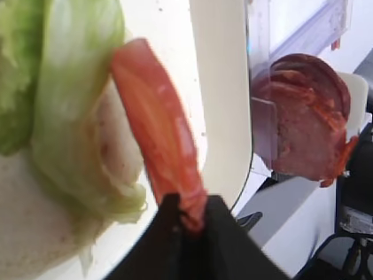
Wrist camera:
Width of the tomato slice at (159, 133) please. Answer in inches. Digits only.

0.6

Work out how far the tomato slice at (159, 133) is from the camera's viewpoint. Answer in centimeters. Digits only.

10.8

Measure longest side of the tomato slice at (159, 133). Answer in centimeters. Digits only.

5.1

